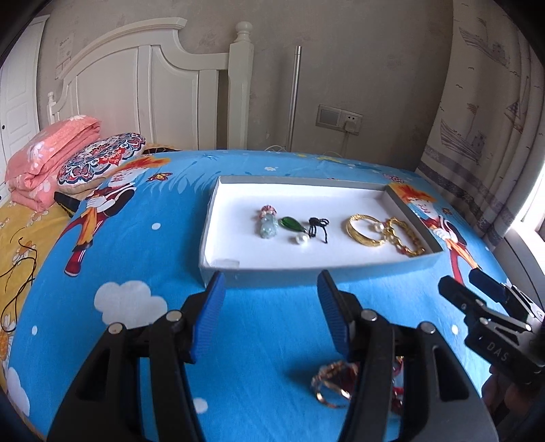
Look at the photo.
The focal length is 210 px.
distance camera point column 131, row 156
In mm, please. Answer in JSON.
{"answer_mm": 534}

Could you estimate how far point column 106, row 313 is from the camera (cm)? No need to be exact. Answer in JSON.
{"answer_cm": 14}

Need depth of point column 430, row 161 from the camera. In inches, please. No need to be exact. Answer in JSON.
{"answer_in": 20}

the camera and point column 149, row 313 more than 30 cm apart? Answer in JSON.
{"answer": false}

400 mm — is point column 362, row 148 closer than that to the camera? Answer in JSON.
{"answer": false}

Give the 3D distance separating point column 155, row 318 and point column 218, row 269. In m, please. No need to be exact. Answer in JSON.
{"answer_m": 0.08}

